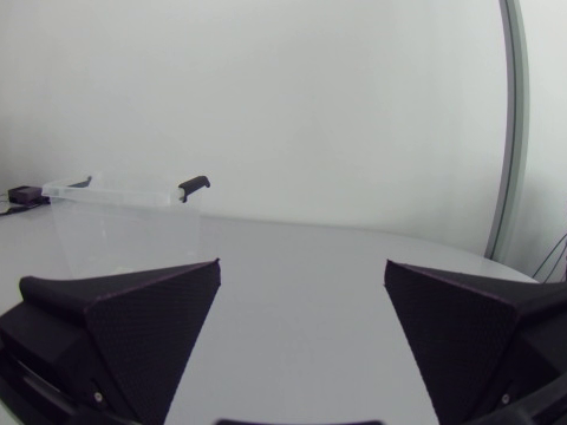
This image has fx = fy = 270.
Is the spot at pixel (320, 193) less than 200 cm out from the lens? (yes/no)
Yes

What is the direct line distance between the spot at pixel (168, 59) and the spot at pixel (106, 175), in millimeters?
463 mm

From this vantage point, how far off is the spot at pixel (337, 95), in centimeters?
70.6 cm

